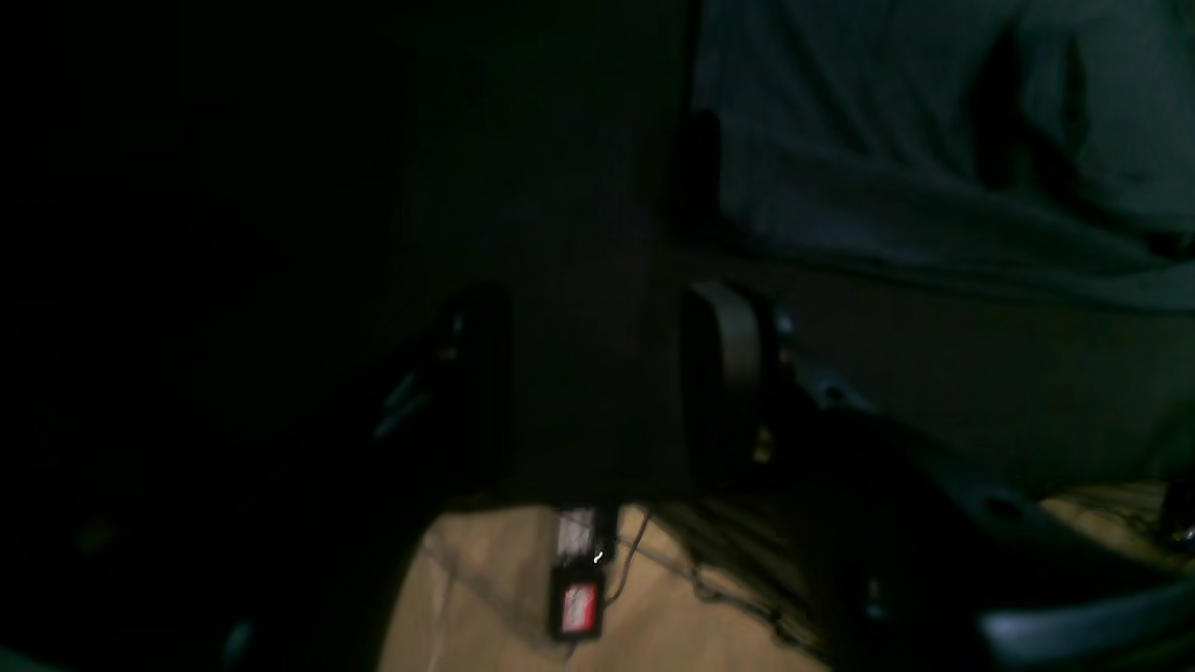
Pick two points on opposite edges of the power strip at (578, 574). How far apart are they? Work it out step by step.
Real span ≈ 9.9 cm
Edge pixels: (550, 572), (606, 576)
Apparent span = √((606 − 550)² + (576 − 572)²) = 56 px
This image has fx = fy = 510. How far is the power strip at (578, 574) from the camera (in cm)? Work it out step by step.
Depth = focal length × real span / apparent span = 510 × 9.9 / 56 = 90.2 cm
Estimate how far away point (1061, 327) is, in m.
0.315
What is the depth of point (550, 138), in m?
0.185
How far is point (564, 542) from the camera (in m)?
0.906
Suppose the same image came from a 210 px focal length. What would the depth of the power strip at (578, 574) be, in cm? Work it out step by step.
Depth = focal length × real span / apparent span = 210 × 9.9 / 56 = 37.1 cm
